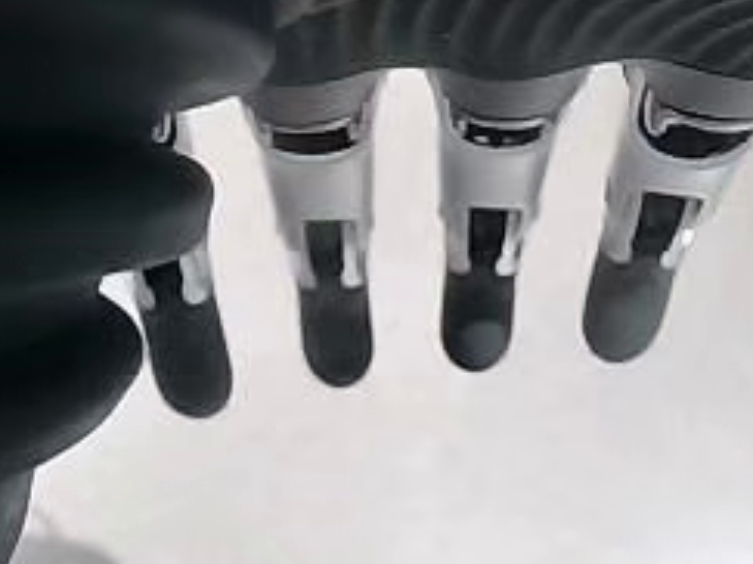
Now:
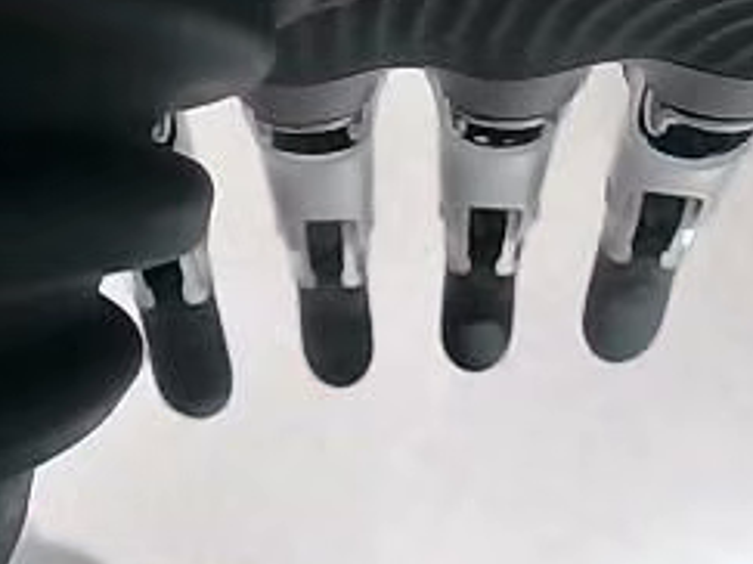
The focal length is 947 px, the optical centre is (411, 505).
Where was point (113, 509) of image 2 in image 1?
[126, 507]
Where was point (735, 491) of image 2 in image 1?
[752, 498]
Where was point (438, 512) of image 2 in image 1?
[453, 517]
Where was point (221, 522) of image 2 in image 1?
[238, 524]
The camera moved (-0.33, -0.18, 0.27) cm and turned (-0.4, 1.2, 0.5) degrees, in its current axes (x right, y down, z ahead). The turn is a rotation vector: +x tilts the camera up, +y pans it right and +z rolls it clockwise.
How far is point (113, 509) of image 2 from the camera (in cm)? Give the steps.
In image 1: (126, 507)
Lens distortion: small
Without the rotation = (126, 507) rotated by (0.4, -1.2, -0.5) degrees = (104, 503)
Shift in x = 104 − 113 = -9 px, too small to triangulate
Depth ≈ 62.1 cm
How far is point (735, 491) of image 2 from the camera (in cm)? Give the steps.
In image 1: (752, 498)
Lens distortion: small
Without the rotation = (752, 498) rotated by (0.4, -1.2, -0.5) degrees = (730, 489)
Shift in x = 730 − 735 = -5 px, too small to triangulate
Depth ≈ 61.0 cm
